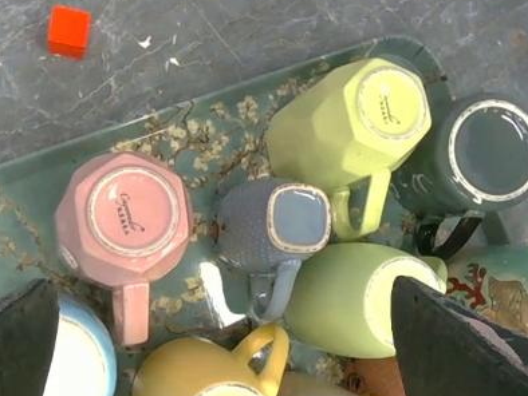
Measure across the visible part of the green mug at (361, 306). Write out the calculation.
Actual span ≈ 7.5 cm
Edges: (344, 354), (383, 246)
Span in the image = √((383 − 344)² + (354 − 246)²) = 115 px
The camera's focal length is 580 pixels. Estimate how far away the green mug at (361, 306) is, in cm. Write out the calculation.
Depth = focal length × actual span / span in the image = 580 × 7.5 / 115 = 37.8 cm
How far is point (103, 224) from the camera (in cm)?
29.8
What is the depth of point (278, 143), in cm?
42.5
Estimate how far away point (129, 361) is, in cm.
40.2
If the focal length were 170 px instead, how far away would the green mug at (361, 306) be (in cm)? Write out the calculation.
Depth = focal length × actual span / span in the image = 170 × 7.5 / 115 = 11.1 cm
